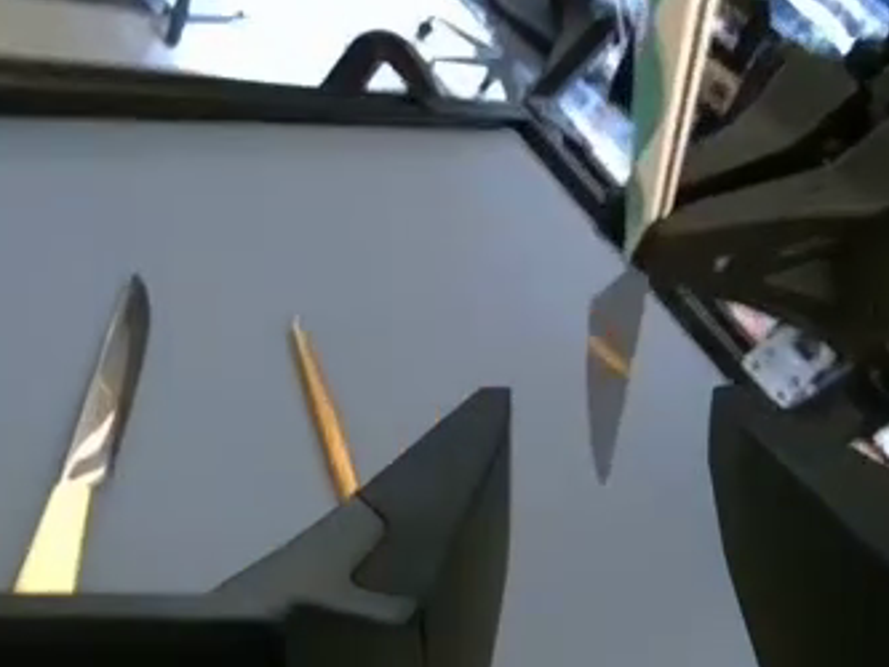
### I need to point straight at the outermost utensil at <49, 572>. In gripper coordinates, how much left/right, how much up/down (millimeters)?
Left by 145 mm; down by 106 mm

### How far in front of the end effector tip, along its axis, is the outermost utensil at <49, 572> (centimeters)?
Approximately 10.0 cm

